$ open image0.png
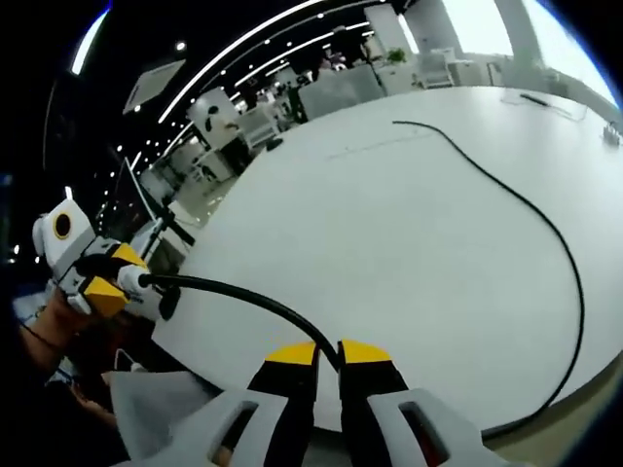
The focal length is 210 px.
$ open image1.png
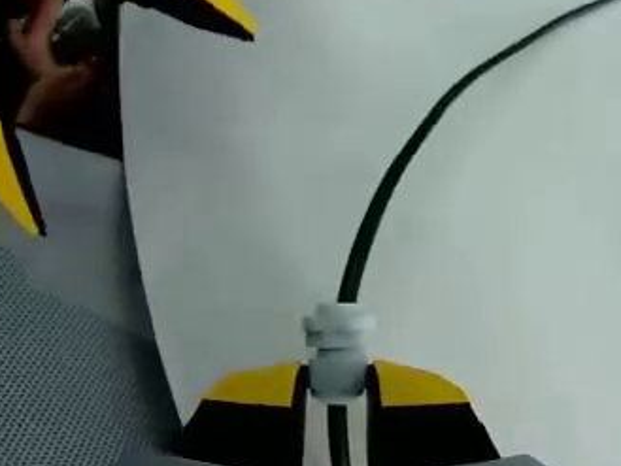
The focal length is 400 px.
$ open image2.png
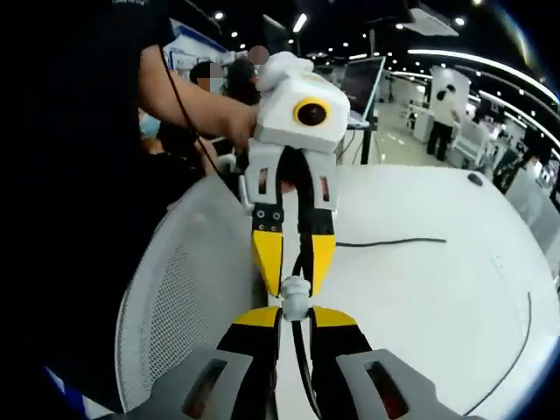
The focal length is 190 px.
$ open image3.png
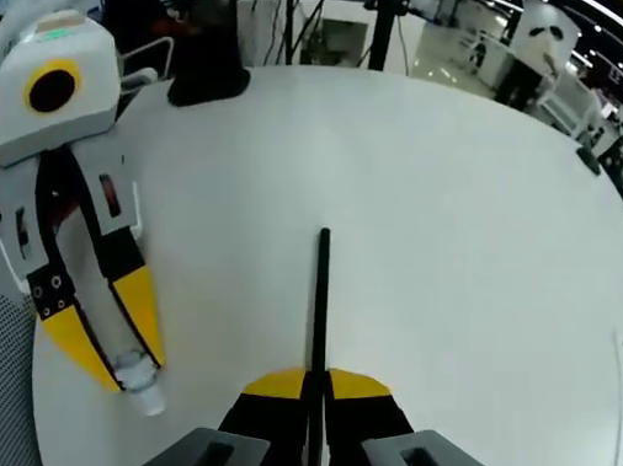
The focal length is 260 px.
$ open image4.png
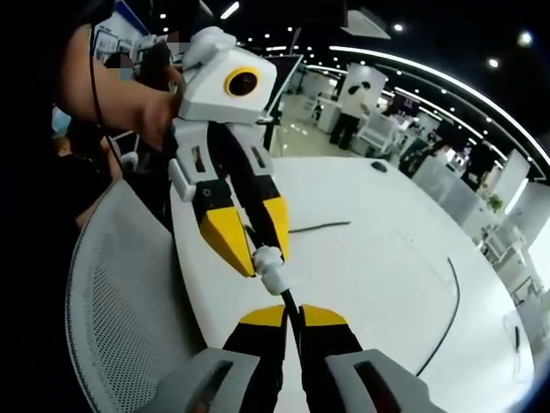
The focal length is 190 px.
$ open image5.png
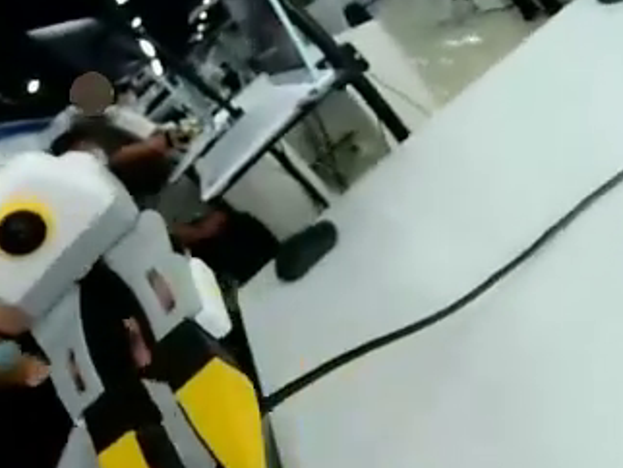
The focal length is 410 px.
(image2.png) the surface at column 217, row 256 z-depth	258 millimeters
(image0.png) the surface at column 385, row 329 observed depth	205 millimeters
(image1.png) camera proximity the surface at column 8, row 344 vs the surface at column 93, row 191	The surface at column 8, row 344
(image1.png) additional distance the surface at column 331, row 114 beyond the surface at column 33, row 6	109 millimeters
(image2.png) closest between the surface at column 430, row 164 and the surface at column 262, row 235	The surface at column 262, row 235
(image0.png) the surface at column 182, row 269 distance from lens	529 millimeters
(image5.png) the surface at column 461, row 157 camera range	486 millimeters
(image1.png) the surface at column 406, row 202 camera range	222 millimeters
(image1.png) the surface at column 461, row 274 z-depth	201 millimeters
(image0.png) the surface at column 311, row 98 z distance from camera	979 millimeters
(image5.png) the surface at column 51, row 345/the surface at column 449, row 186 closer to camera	The surface at column 51, row 345
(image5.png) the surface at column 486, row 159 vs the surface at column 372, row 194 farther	The surface at column 372, row 194
